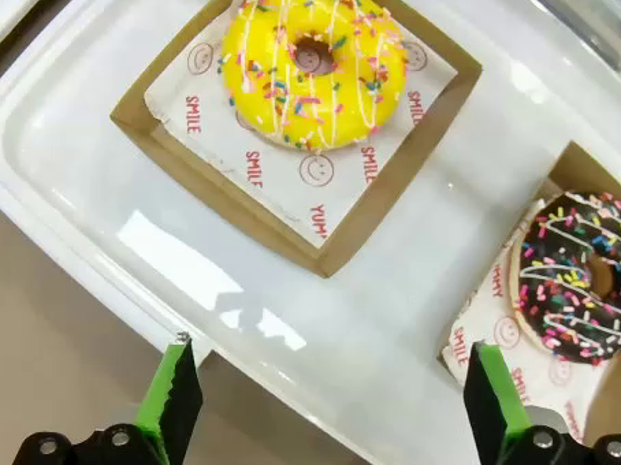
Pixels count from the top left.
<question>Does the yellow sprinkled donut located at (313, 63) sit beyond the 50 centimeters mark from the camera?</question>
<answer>No.</answer>
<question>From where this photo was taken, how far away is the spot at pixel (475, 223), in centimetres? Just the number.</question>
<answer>26.0</answer>
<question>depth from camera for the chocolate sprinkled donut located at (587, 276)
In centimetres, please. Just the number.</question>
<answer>22.7</answer>
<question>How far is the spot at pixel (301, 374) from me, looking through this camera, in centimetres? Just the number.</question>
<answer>23.7</answer>
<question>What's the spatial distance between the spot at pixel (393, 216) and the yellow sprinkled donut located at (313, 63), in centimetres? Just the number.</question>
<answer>8.8</answer>
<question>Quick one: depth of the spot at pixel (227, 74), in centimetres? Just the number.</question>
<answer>22.8</answer>
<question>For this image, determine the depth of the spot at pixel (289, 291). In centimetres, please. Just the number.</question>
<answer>24.4</answer>
